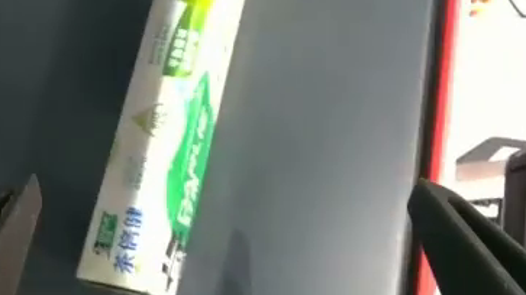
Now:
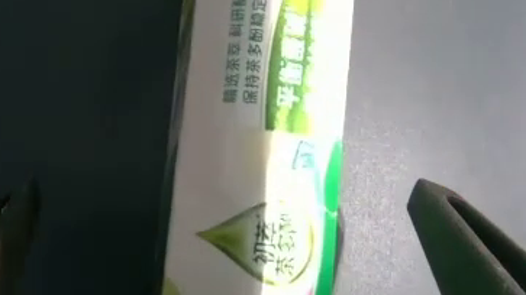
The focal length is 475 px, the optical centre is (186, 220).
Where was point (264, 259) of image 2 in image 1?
[154, 126]
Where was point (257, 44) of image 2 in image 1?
[164, 40]
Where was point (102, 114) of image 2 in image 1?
[120, 87]
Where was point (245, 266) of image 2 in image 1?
[146, 129]
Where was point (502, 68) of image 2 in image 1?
[359, 71]
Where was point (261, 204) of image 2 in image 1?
[156, 104]
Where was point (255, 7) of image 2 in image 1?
[166, 26]
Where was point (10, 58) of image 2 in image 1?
[81, 59]
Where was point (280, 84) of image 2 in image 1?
[171, 56]
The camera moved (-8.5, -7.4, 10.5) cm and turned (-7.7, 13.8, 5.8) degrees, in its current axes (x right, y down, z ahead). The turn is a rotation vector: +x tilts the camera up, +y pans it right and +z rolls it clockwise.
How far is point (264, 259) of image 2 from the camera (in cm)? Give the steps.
Same point in image 1: (154, 126)
Lens distortion: small
Corrected for the turn = (154, 126) rotated by (7.7, -13.8, -5.8) degrees = (17, 61)
Disparity in x = 17 - 264 = -247 px
Pixels from centre = 17 - 186 = -169 px
Depth = (focal length * move right - pixels from centre * move ahead) / disparity = (475 * (-8.5) - (-169) * 10.5) / (-247) = (-4037.5 - (-1774.5)) / (-247) = -2263 / (-247) = 9.2 cm
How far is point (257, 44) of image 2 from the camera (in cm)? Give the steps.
Same point in image 1: (164, 40)
Lens distortion: small
Corrected for the turn = (164, 40) rotated by (7.7, -13.8, -5.8) degrees = (16, -39)
Disparity in x = 16 - 257 = -241 px
Pixels from centre = 16 - 186 = -170 px
Depth = (focal length * move right - pixels from centre * move ahead) / disparity = (475 * (-8.5) - (-170) * 10.5) / (-241) = (-4037.5 - (-1785)) / (-241) = -2252.5 / (-241) = 9.3 cm
